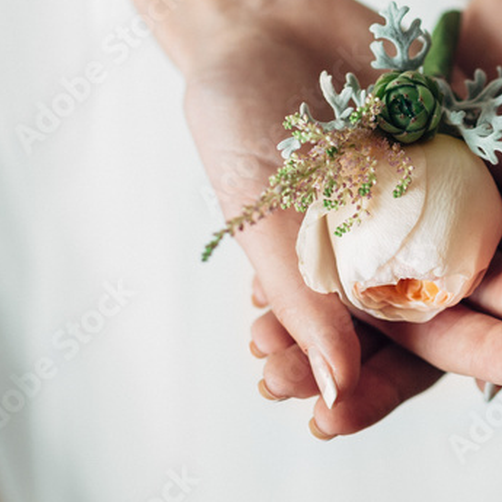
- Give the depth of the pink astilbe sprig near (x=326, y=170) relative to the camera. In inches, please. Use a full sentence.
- The distance between the lens and the pink astilbe sprig near (x=326, y=170) is 13.0 in.
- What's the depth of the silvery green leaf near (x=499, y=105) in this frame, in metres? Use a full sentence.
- In camera coordinates, the silvery green leaf near (x=499, y=105) has a depth of 0.370 m.
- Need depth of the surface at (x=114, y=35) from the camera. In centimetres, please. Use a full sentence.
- Along the camera's viewing axis, the surface at (x=114, y=35) is 48.0 cm out.
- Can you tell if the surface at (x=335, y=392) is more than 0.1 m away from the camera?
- Yes.
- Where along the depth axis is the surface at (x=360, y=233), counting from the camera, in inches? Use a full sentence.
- From the viewpoint of this photo, the surface at (x=360, y=233) is 12.7 in away.
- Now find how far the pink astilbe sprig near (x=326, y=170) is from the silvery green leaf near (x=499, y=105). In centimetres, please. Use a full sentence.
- The straight-line distance between the silvery green leaf near (x=499, y=105) and the pink astilbe sprig near (x=326, y=170) is 6.9 cm.
